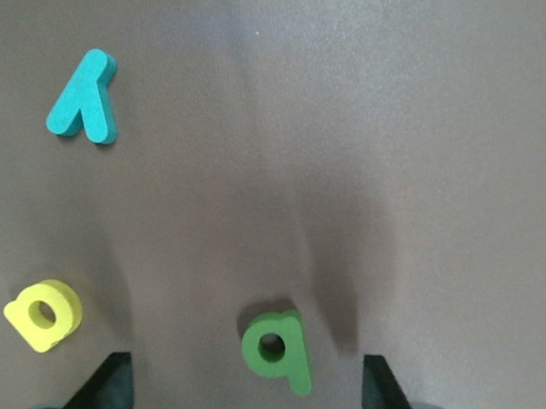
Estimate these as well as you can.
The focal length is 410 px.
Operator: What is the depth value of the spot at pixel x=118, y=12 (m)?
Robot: Close to 0.155 m.
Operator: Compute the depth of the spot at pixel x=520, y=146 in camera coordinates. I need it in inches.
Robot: I'd say 6.0 in.
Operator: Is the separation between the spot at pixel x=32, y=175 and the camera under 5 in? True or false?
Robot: False.
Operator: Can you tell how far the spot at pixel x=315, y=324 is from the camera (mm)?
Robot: It's about 163 mm away.
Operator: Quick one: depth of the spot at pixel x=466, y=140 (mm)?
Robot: Approximately 152 mm.
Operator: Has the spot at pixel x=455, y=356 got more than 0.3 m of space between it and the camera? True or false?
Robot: False.
